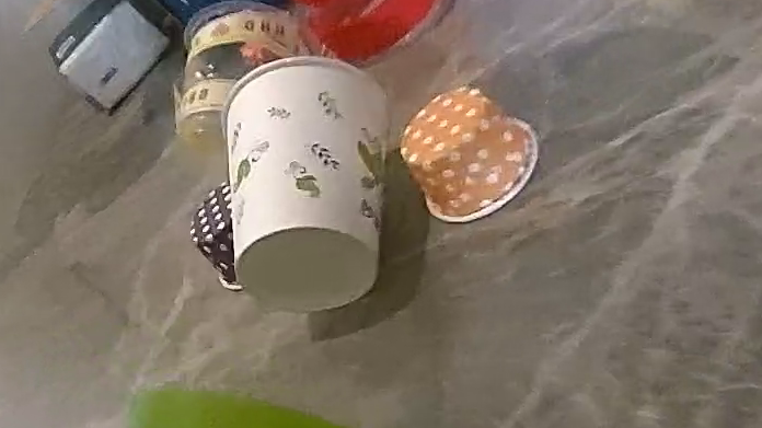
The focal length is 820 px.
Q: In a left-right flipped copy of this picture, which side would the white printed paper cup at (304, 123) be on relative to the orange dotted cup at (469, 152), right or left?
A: right
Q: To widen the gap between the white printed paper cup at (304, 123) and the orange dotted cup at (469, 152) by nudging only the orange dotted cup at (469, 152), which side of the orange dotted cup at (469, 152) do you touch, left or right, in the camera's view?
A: left
